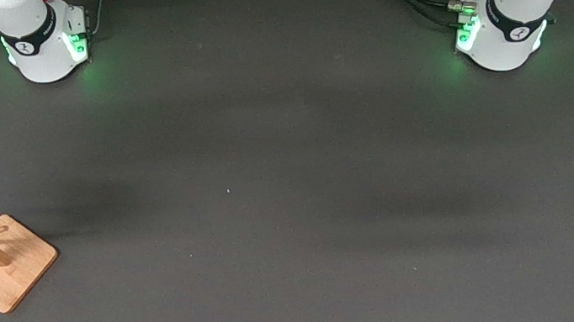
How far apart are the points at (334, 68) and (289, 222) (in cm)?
38.6
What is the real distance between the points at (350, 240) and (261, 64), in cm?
46.2
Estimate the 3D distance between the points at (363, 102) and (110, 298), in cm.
68.2
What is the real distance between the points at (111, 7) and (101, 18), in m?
0.037
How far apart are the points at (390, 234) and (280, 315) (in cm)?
27.7
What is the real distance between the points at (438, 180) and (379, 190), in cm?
12.5
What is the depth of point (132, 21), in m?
1.318
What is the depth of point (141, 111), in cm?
122.8
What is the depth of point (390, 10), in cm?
129.5
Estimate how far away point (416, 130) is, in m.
1.181
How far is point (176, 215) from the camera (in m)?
1.140
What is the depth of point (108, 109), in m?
1.232
